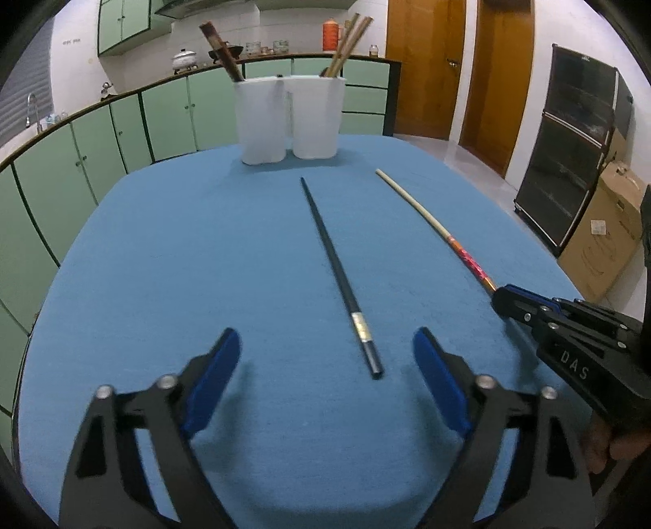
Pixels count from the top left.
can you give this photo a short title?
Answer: chopsticks on a kitchen table
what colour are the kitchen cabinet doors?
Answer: the cabinet doors are light green.
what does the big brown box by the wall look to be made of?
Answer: cardboard
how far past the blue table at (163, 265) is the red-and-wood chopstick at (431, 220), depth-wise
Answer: Roughly 47 millimeters farther from the camera.
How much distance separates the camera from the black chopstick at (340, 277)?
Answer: About 173 millimeters from the camera.
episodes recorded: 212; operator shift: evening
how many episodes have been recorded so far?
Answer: 212 episodes have been recorded.
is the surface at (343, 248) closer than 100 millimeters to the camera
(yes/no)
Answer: no
